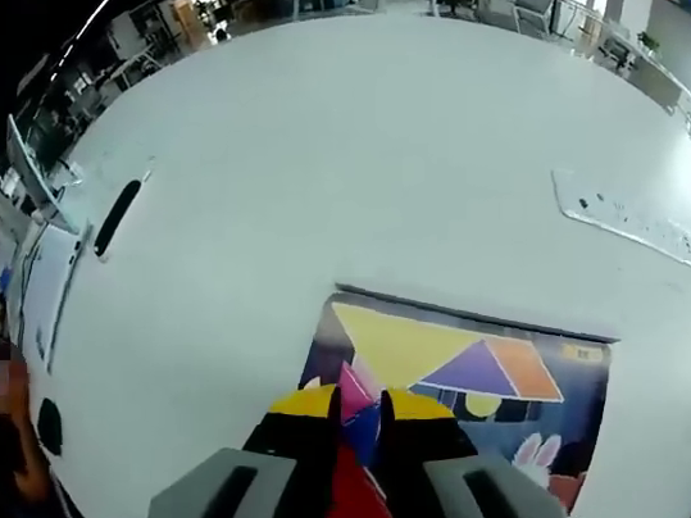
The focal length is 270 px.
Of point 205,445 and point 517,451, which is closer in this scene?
point 517,451

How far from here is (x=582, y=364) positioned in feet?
0.355

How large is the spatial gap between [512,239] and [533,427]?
5.22 inches

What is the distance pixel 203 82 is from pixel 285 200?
44.0 centimetres

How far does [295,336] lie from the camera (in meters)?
0.171

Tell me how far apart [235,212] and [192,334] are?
110mm

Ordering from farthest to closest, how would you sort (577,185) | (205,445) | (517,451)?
(577,185) → (205,445) → (517,451)

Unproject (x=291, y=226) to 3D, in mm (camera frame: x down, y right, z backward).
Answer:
(-25, -42, -208)

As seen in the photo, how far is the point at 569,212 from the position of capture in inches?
6.85

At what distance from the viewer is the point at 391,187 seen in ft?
0.684

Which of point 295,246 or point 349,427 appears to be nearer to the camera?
point 349,427

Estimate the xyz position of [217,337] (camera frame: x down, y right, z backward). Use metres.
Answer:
(0.057, -0.095, -0.178)

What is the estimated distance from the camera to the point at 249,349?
0.562ft

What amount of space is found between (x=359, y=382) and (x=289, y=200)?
153 millimetres

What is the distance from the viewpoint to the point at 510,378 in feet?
0.389

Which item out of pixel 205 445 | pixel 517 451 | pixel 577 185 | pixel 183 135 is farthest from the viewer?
pixel 183 135

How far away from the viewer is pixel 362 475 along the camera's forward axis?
0.357 ft

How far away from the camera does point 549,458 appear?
0.294 feet

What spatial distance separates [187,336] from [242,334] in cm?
5.4

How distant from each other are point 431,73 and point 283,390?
1.261 ft

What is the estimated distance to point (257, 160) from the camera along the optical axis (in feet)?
0.822

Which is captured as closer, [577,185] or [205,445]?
[205,445]

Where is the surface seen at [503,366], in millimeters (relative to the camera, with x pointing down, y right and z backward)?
(59, 86, -123)
